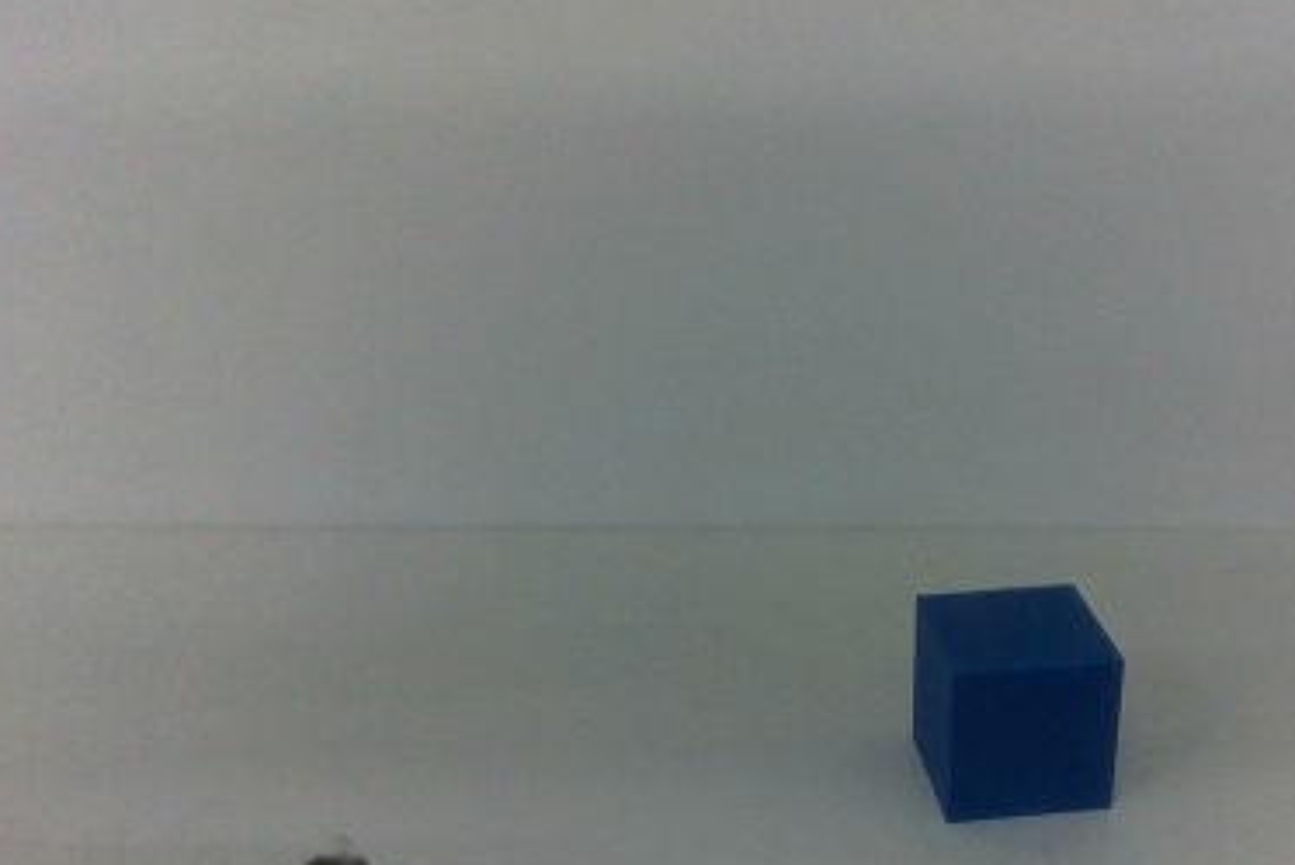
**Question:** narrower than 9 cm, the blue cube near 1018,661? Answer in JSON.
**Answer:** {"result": true}

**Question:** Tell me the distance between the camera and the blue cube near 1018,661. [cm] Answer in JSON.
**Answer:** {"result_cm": 43.9}

